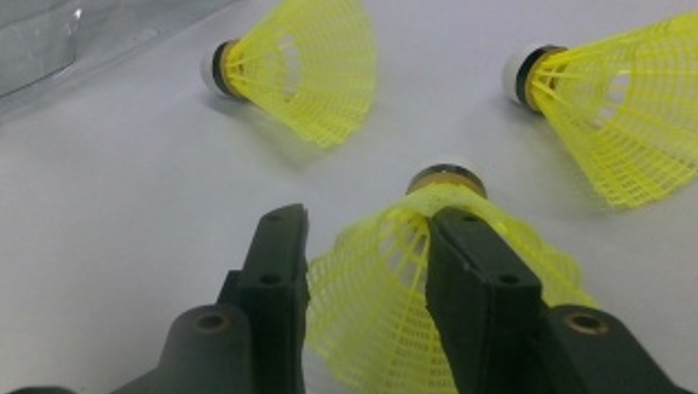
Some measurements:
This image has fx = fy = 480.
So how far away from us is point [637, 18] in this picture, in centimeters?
26.9 cm
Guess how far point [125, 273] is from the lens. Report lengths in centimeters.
16.5 cm
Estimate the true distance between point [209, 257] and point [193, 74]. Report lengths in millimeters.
132 mm
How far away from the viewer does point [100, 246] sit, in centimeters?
17.4 cm
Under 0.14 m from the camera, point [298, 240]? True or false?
true
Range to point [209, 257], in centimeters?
16.8 cm
